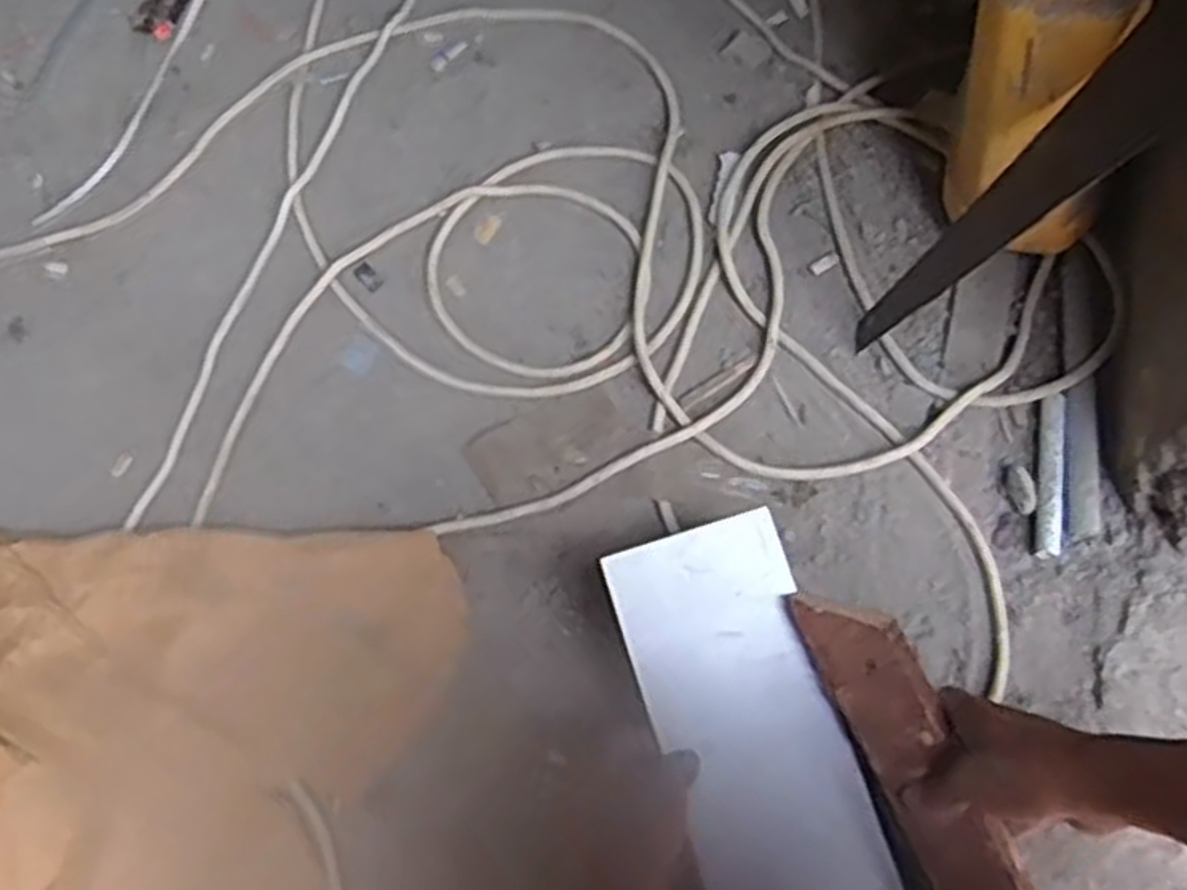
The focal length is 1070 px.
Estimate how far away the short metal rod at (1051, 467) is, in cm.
80.5
